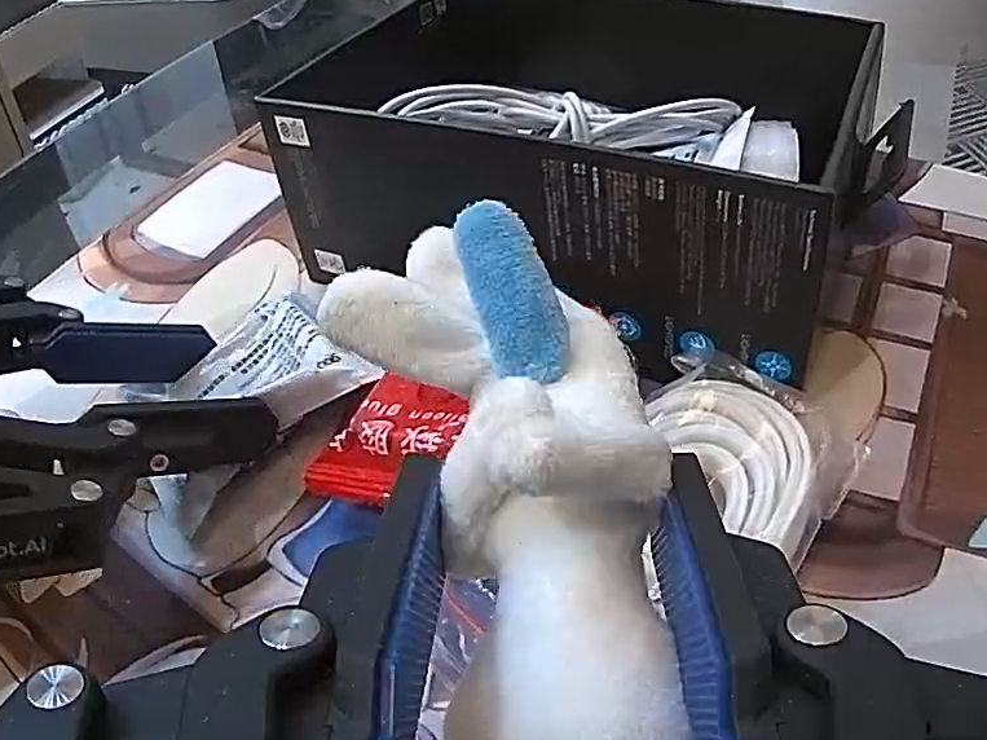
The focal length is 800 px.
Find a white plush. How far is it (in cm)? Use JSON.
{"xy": [564, 722], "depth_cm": 8.6}
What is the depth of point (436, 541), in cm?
10.6
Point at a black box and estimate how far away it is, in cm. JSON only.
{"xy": [679, 249], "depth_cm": 19.4}
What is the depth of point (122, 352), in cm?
21.0
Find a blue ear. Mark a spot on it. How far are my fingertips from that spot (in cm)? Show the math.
Where the fingertips would meet: pixel (556, 503), depth ≈ 12.9 cm
Blue ear: pixel (514, 295), depth ≈ 12.4 cm
Ahead = object depth - fingertip depth = 12.4 - 12.9 = -0.5 cm
Right of the fingertips ≈ -0.7 cm
Down from the fingertips ≈ -3.5 cm
Total distance = sqrt(ahead^2 + right^2 + down^2) = sqrt((-0.5)^2 + (-0.7)^2 + (-3.5)^2) = 3.6 cm
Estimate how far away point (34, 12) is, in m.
1.51
